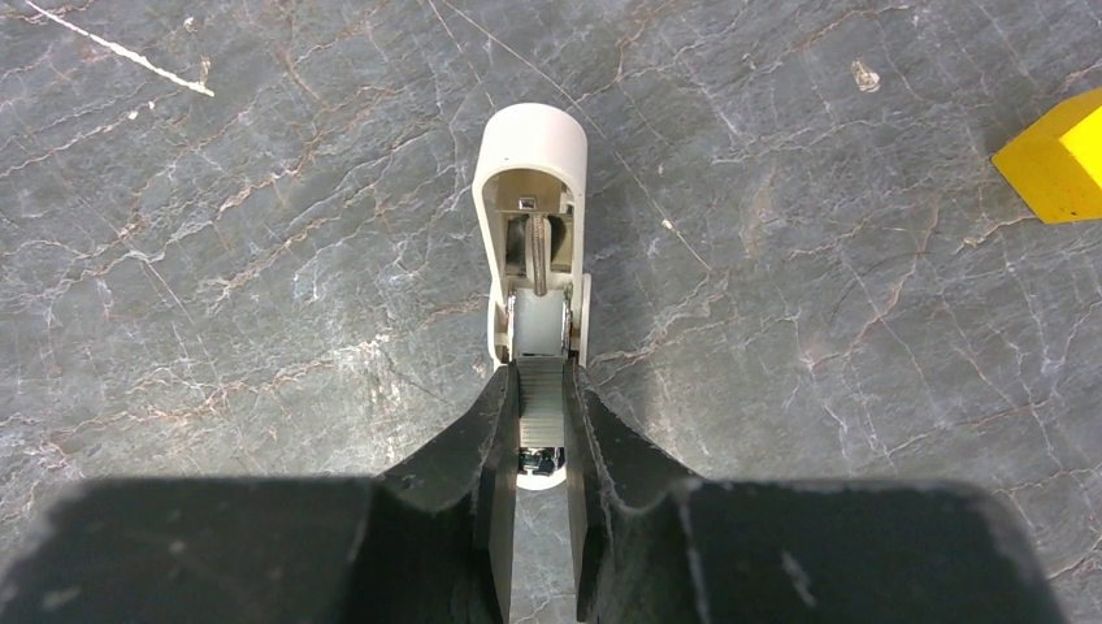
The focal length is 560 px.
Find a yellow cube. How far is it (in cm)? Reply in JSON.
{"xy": [1059, 169], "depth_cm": 14.4}
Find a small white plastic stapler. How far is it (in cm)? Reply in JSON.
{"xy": [530, 169], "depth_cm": 11.6}
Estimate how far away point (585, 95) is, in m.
0.17
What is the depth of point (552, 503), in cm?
17.8
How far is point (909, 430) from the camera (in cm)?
16.9
